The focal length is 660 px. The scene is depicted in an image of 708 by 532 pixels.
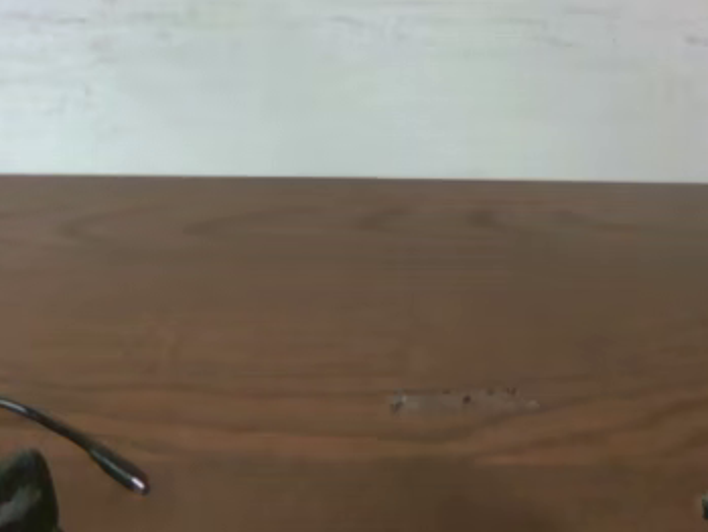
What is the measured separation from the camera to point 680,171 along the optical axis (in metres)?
0.597

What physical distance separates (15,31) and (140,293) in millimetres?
272

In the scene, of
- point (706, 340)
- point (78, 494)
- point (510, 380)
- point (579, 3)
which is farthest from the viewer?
point (579, 3)

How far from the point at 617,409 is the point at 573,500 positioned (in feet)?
0.241

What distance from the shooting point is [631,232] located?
1.715 ft

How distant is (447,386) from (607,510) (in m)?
0.106

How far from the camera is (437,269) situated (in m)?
0.476

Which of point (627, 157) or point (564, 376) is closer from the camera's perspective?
point (564, 376)

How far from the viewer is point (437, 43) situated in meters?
0.545

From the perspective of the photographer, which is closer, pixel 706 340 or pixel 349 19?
pixel 706 340

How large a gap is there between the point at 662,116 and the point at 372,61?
259mm

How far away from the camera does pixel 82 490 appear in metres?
0.306

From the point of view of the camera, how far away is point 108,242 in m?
0.507

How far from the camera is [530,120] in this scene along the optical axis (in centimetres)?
57.6

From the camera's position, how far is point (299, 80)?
56.4 centimetres

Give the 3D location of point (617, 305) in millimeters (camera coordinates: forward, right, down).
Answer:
(435, 177, 27)

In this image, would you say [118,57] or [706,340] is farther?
[118,57]

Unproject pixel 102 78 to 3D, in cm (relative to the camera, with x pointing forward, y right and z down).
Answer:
(57.0, -21.4, -16.0)

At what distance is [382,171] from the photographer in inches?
23.80

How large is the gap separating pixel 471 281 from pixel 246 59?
269mm

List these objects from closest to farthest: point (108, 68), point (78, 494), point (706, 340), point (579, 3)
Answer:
point (78, 494) → point (706, 340) → point (579, 3) → point (108, 68)

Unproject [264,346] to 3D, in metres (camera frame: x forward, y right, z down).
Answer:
(0.398, -0.053, 0.048)

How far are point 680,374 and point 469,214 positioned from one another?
0.225 meters
